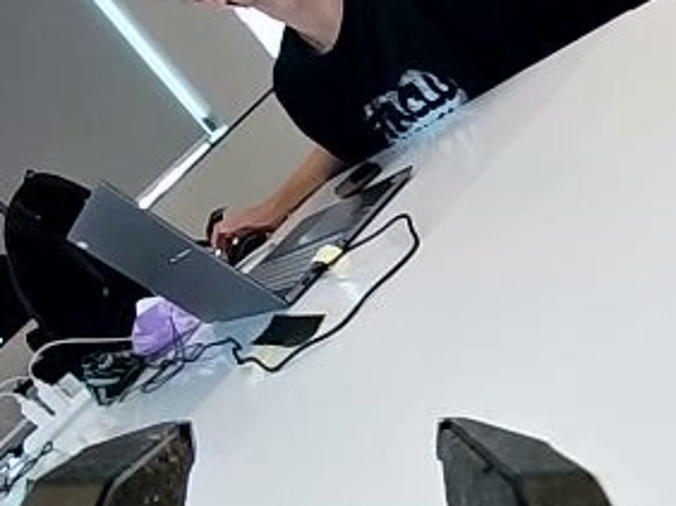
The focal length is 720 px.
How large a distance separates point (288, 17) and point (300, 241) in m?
0.31

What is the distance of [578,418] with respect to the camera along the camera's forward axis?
31.0cm

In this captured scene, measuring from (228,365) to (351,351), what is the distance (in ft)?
0.85

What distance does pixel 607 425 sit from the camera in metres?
0.29

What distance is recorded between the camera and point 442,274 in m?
0.57

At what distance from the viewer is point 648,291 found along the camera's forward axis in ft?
1.18

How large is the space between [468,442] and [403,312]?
0.48 meters

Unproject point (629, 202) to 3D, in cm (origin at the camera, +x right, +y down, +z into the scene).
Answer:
(17.1, -2.7, 45.4)

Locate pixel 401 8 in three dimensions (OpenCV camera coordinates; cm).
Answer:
(8.0, -31.0, 103.5)

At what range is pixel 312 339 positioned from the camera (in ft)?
2.16

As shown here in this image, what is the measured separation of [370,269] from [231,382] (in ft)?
0.60

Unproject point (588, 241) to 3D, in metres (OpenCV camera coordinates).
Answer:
(0.148, -0.005, 0.451)

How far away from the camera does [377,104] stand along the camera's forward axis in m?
1.11

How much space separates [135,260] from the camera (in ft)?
2.97

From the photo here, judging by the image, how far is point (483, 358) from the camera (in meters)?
0.41

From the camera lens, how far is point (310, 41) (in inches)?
44.19
